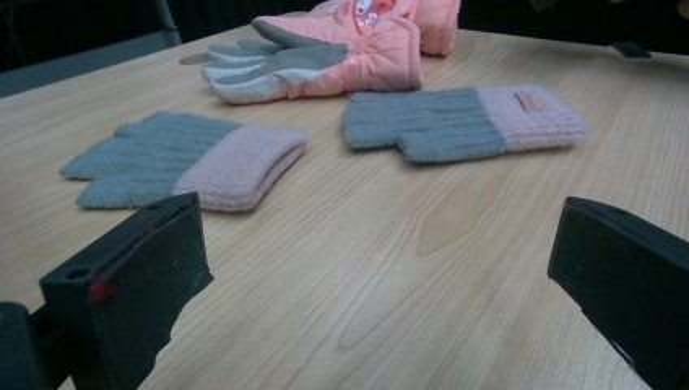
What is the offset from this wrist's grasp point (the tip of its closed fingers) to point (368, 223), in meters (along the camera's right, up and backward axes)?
(0.003, -0.009, -0.074)

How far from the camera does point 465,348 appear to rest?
13.0cm

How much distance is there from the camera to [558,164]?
0.709 ft

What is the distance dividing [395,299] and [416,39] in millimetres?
227

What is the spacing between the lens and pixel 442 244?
17.1 cm

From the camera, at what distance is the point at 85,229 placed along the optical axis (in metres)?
0.20

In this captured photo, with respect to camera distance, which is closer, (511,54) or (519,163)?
(519,163)

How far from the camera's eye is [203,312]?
149mm

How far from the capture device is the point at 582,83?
0.31 m

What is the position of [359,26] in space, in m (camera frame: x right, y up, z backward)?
(0.016, 0.157, -0.327)

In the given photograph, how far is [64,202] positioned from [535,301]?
26.8cm

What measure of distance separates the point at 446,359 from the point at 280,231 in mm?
100

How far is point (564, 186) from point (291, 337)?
0.17 metres

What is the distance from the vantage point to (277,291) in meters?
0.15

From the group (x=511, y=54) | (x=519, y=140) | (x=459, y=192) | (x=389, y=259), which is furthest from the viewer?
(x=511, y=54)

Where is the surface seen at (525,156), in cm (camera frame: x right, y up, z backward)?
(11.8, 2.4, -22.6)

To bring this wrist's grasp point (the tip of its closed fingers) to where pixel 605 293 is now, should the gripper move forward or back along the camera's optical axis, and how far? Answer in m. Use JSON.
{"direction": "back", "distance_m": 0.039}

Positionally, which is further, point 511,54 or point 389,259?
point 511,54

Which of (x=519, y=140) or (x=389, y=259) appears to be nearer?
(x=389, y=259)

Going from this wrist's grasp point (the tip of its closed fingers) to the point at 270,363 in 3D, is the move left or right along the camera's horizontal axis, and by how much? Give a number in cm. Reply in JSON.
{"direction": "left", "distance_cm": 3.8}

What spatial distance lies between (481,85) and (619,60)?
0.501 ft

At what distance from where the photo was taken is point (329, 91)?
1.000 ft

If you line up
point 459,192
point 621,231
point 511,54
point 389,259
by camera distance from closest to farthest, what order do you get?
point 621,231
point 389,259
point 459,192
point 511,54

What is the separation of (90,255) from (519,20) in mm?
530

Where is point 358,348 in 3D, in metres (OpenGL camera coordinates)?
(0.006, -0.058, -0.132)

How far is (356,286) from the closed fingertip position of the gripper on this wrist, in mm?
54

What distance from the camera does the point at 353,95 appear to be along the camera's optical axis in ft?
1.01
